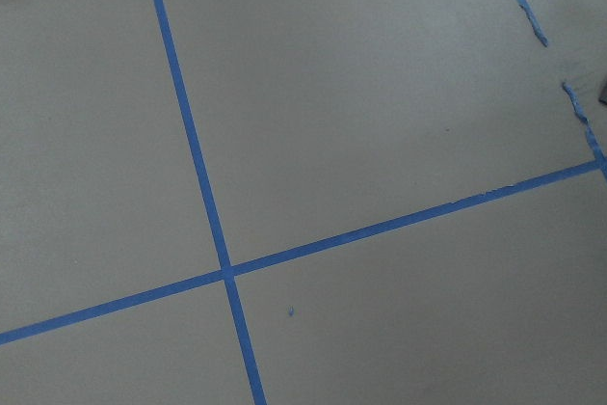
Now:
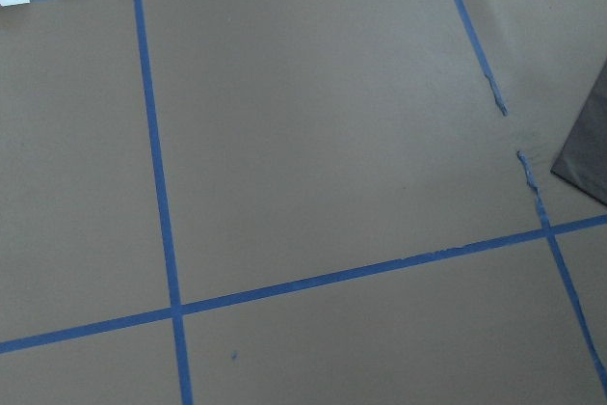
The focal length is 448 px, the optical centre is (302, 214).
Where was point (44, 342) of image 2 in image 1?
[98, 314]
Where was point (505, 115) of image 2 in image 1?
[546, 46]
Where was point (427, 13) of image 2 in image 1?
out of view
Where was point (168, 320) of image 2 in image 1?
[219, 282]
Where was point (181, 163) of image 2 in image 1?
[215, 123]
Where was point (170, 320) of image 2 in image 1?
[221, 282]
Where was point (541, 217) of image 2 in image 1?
[594, 148]
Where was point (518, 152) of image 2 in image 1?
[564, 84]
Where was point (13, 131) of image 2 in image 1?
[40, 105]
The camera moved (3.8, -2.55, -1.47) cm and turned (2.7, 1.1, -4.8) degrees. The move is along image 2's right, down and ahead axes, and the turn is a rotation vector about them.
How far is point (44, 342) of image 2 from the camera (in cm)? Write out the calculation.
Same point in image 1: (98, 314)
Lens distortion: small
Without the rotation = (98, 314) rotated by (-2.7, -1.1, 4.8) degrees = (76, 319)
Shift in x = 76 - 44 = 32 px
Pixels from centre = 76 - 302 = -226 px
Depth = (focal length · move right - pixels from centre · move ahead) / shift = (448 · 3.8 - (-226) · (-1.47)) / 32 = (1702.4 - 332.22) / 32 = 1370.18 / 32 = 42.8 cm
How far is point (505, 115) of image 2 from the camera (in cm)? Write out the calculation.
Same point in image 1: (546, 46)
Lens distortion: small
Without the rotation = (546, 46) rotated by (-2.7, -1.1, 4.8) degrees = (543, 91)
Shift in x = 543 - 505 = 38 px
Pixels from centre = 543 - 302 = 241 px
Depth = (focal length · move right - pixels from centre · move ahead) / shift = (448 · 3.8 - 241 · (-1.47)) / 38 = (1702.4 - (-354.27)) / 38 = 2056.67 / 38 = 54.1 cm
